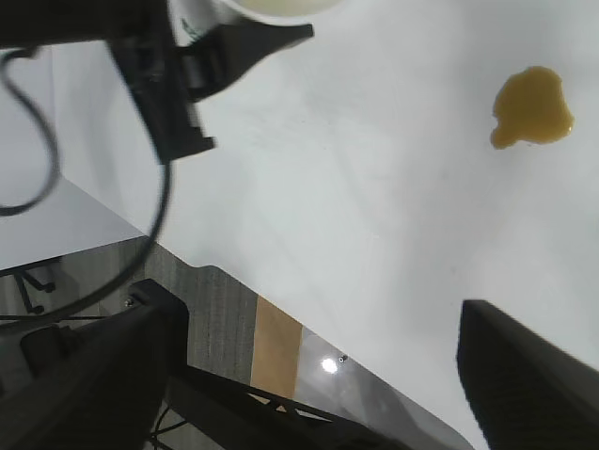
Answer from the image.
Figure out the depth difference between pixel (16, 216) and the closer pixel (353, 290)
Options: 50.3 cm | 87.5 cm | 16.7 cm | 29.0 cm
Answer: 29.0 cm
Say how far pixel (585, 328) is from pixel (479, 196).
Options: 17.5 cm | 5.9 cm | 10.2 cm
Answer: 10.2 cm
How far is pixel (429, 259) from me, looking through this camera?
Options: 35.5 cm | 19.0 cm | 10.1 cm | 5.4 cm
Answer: 35.5 cm
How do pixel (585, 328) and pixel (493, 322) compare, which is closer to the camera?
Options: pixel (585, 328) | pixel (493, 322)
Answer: pixel (493, 322)
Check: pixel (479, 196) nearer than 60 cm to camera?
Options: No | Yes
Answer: Yes
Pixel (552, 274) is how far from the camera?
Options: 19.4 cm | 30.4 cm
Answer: 30.4 cm
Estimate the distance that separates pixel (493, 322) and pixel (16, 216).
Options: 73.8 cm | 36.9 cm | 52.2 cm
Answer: 73.8 cm
